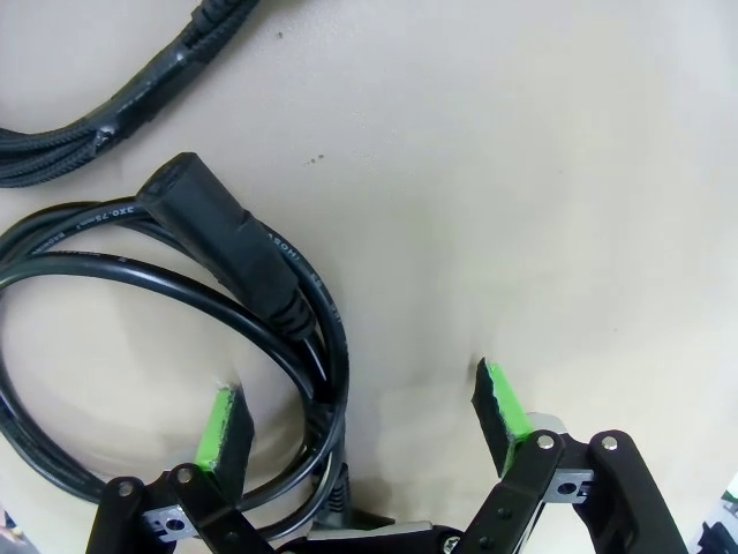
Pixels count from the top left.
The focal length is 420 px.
How far from the camera would you say the spot at [647, 426] is in m? Digits only.
0.19
Estimate the distance from the camera to the spot at [118, 299]. (Unit: m) Digits only.
0.12
Range to the spot at [257, 233] in m? Digits only.
0.09
Please report the distance between the lens and the spot at [707, 172]. (Unit: m) Digits only.
0.13
How far is the spot at [641, 22] from me, looking through this camera in m? Digits only.
0.11
